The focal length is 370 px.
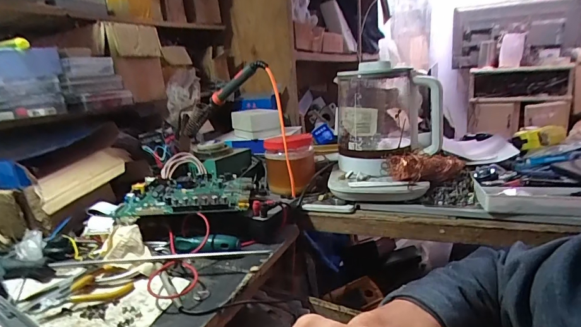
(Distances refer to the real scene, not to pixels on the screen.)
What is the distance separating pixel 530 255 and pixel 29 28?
0.82m

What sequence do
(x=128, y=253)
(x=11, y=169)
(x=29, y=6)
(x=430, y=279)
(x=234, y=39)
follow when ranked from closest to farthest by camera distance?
(x=430, y=279), (x=128, y=253), (x=11, y=169), (x=29, y=6), (x=234, y=39)

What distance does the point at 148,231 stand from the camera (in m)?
0.55

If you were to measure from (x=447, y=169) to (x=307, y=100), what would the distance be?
1.23m

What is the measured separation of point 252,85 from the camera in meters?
1.20

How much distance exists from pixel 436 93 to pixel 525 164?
190mm

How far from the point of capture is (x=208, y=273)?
49.0 cm

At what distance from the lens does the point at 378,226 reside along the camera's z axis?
0.59m

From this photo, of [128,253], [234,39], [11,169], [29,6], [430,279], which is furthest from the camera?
[234,39]

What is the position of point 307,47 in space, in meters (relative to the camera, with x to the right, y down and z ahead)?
(0.056, -0.389, 1.256)

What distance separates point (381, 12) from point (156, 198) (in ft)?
7.58

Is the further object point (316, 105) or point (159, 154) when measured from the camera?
point (316, 105)

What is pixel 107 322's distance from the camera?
0.41 metres

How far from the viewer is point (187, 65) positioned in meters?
0.98

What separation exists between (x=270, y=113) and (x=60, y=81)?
455mm

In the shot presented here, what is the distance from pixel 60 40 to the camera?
711 mm

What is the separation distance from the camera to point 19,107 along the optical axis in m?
0.56

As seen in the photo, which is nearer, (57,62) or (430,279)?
(430,279)

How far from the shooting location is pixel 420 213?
0.57 m

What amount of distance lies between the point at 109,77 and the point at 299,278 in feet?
1.60

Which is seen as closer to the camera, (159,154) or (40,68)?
(40,68)

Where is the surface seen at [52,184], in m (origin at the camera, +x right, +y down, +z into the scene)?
(-0.375, 0.033, 0.590)

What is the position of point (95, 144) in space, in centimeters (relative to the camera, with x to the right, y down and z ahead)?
(-36.3, -3.5, 69.4)
